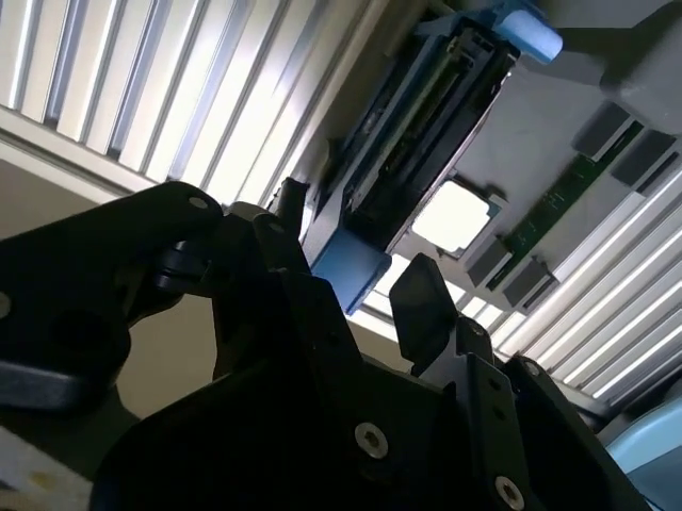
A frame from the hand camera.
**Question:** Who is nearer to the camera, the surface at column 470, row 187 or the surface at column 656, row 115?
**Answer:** The surface at column 656, row 115.

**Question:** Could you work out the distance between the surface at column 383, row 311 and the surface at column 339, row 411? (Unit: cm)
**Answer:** About 28.6 cm, straight-line.

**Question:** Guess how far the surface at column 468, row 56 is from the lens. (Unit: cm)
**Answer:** I'd estimate 11.1 cm.

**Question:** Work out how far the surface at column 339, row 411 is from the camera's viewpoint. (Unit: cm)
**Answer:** That's 6.7 cm.

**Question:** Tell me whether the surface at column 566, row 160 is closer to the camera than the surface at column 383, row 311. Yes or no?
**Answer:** Yes

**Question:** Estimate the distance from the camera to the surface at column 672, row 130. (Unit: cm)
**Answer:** 13.3 cm, roughly.

